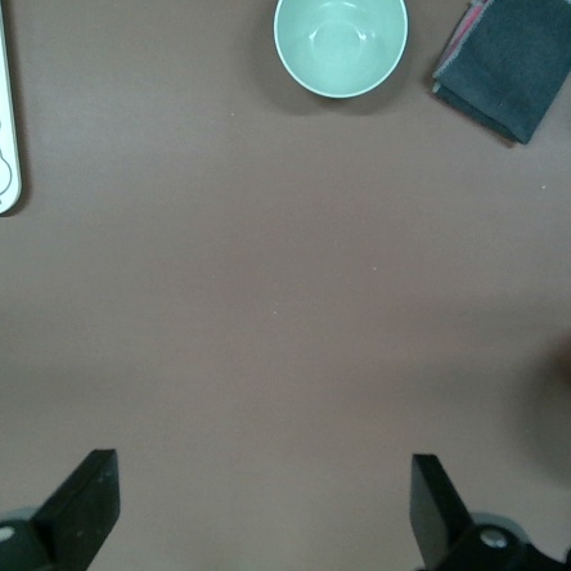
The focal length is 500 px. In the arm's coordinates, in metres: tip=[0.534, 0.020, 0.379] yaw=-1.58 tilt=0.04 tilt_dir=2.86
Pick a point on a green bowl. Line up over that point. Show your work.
Green bowl: pixel (340, 27)
Where the gripper would land: (291, 284)
Gap right in the picture ≈ 0.049 m
Gap up in the picture ≈ 0.253 m
Picture right, in the arm's axes = (cos(yaw), sin(yaw)) = (cos(-1.58), sin(-1.58)) = (-0.009, -1.000)
Picture up, in the arm's axes = (-sin(yaw), cos(yaw)) = (1.000, -0.009)
Move = gap right * picture right + gap up * picture up = 0.049 * (-0.009, -1.000) + 0.253 * (1.000, -0.009) = (0.253, -0.051) m
Target = tip + move = (0.534, 0.020) + (0.253, -0.051) = (0.787, -0.031) m
Length of the move = sqrt(0.253^2 + (-0.051)^2) = 0.258 m
Lined up before the move (within 0.02 m)? 0.258 >= 0.02, so no
